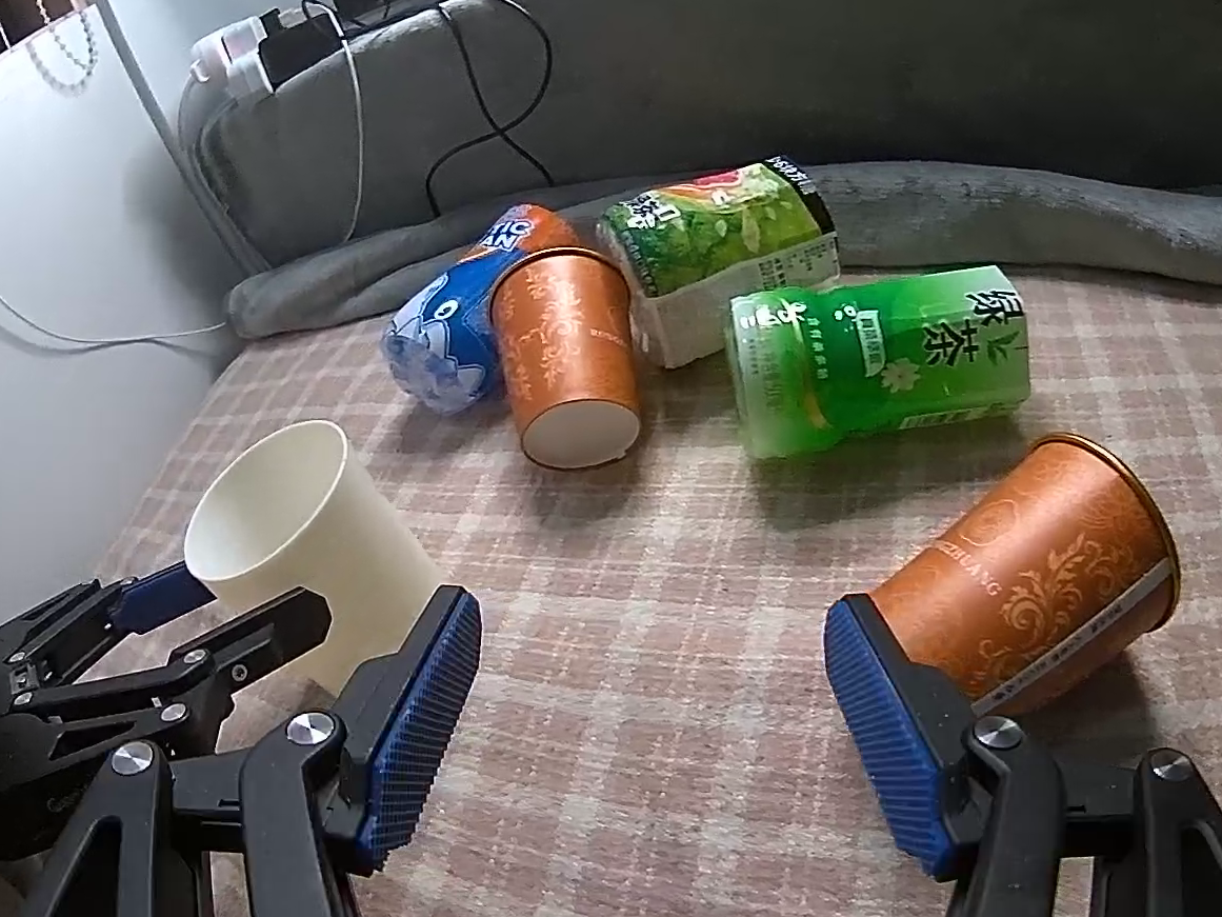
Operator: Going from the top of the image toward the bottom, which do you get to later: the white cup located at [282, 480] or the orange cup located at [557, 304]?
Robot: the white cup
Operator: Turn the image upside down: which of the white cup located at [282, 480] or the orange cup located at [557, 304] would now appear lower?
Robot: the orange cup
Operator: A curtain drawn sideways across the camera's view hides the orange cup located at [557, 304] sooner than the white cup located at [282, 480]. Was it drawn from the right or left?
Robot: right
Operator: To move the white cup located at [282, 480] farther from the frame's centre, would a left or right pan of the camera help?
Robot: right
